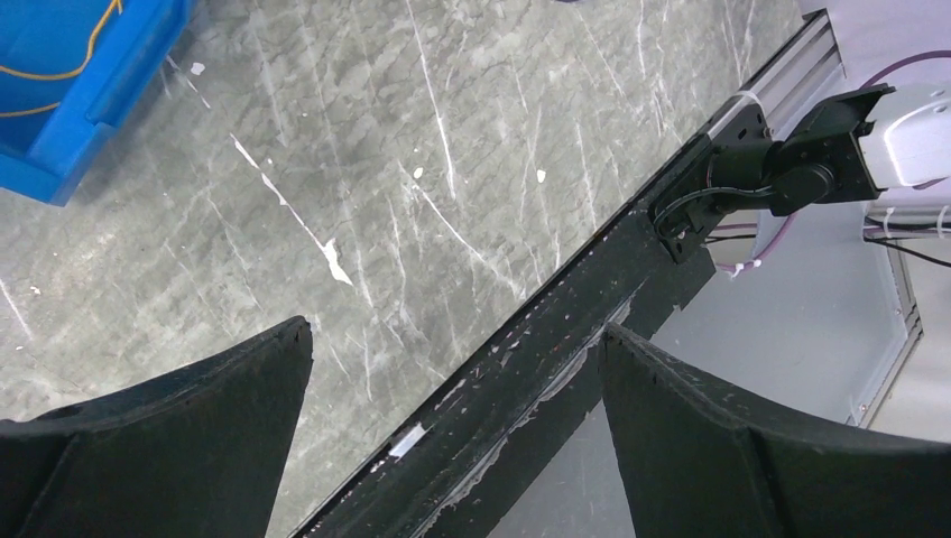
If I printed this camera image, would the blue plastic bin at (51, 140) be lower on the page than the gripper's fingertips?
No.
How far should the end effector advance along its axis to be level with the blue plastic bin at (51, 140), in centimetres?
8.5 centimetres.
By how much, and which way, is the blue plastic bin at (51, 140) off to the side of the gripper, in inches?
My estimate is 6.7 inches to the left.
